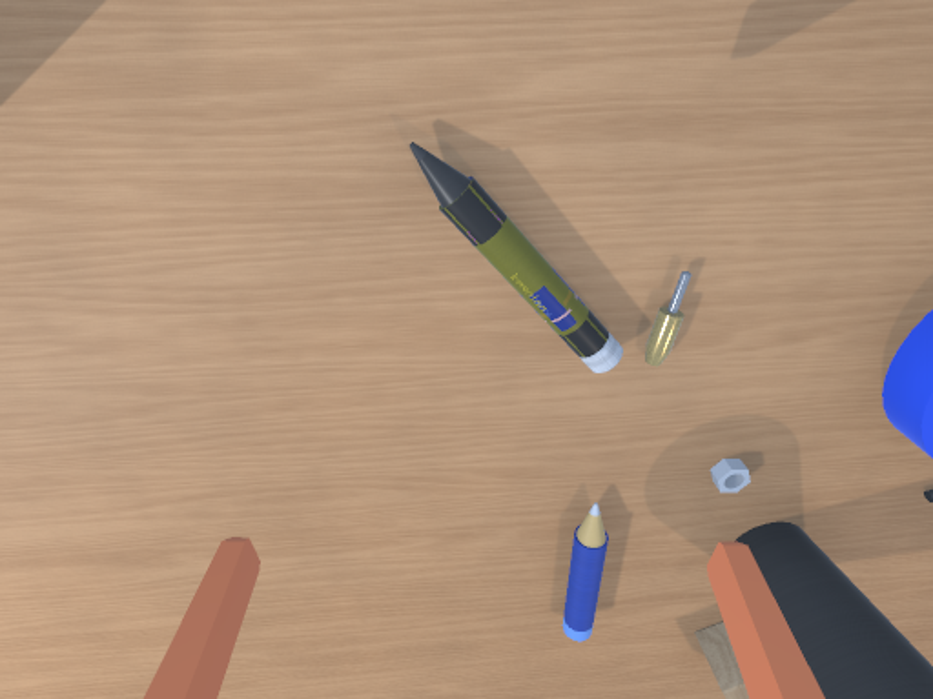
The lateral move that lines the hand up with the nut seen at 729,476 is 0.129 m to the right.
Straight-line range from the fingertips to the marker seen at 585,576: 0.209 m.
Comparing the cup seen at 835,621 with the marker seen at 518,263, the fingertips are nearer to the marker.
To grasp the plug seen at 666,324, the jaws have to slide right.
In this image, pixel 175,208 sits on the gripper's left.
